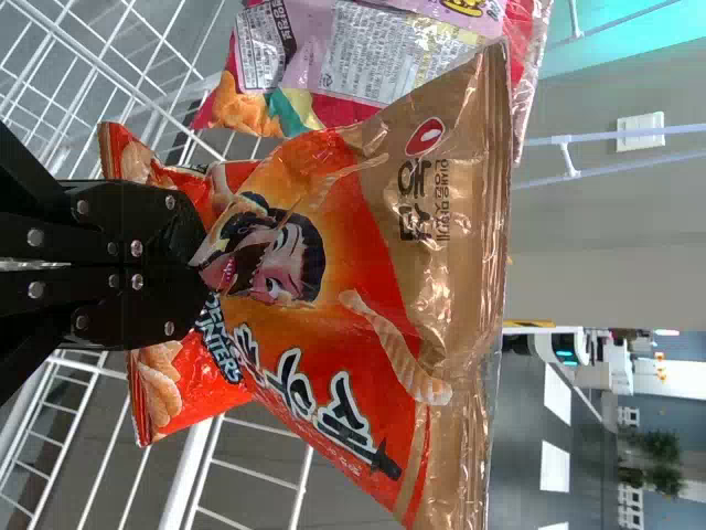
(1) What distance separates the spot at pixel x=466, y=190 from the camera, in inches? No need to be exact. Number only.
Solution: 5
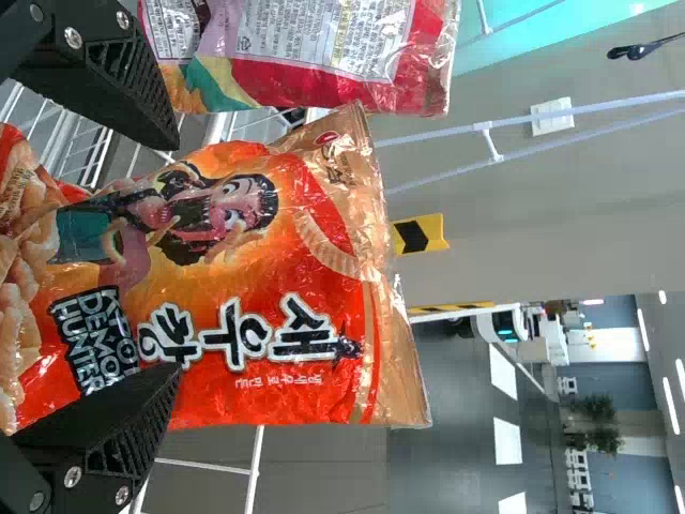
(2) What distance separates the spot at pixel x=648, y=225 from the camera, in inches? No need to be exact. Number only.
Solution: 48
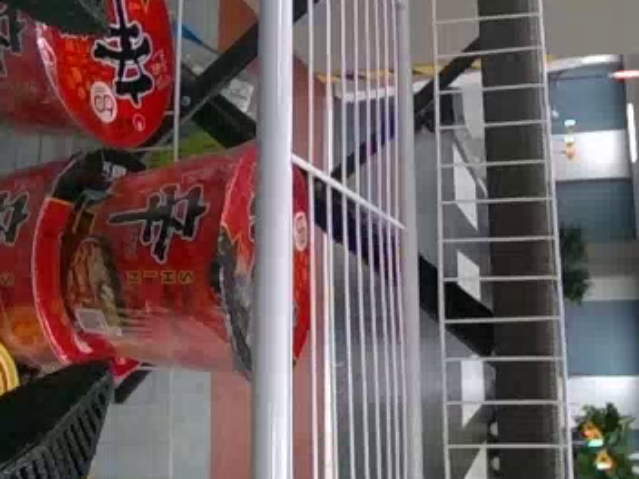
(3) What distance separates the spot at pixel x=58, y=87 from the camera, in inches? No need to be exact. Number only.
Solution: 16
